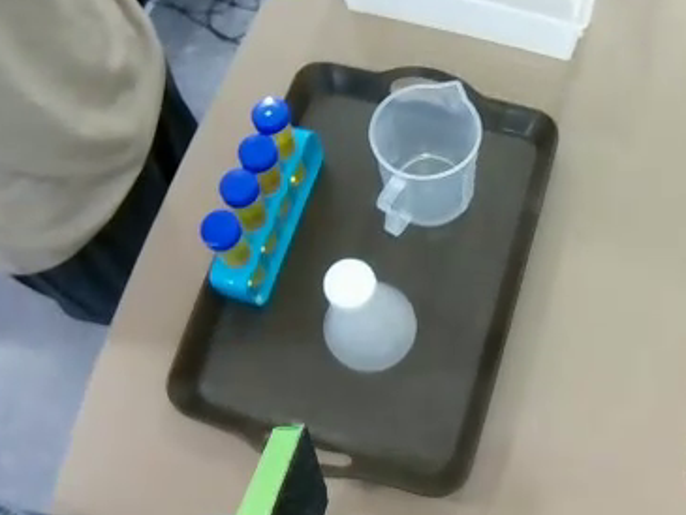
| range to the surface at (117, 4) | 747 mm. |
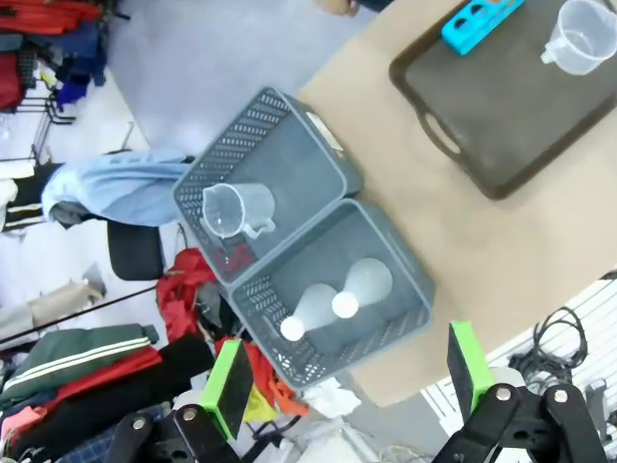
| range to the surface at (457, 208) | 573 mm. |
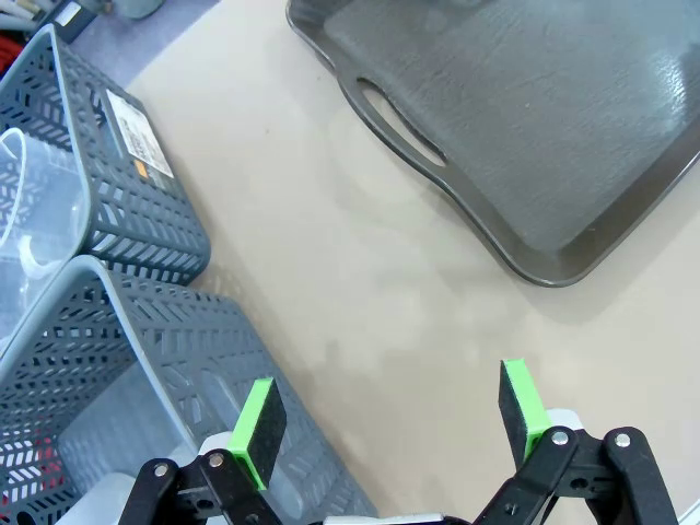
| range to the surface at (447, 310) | 240 mm. |
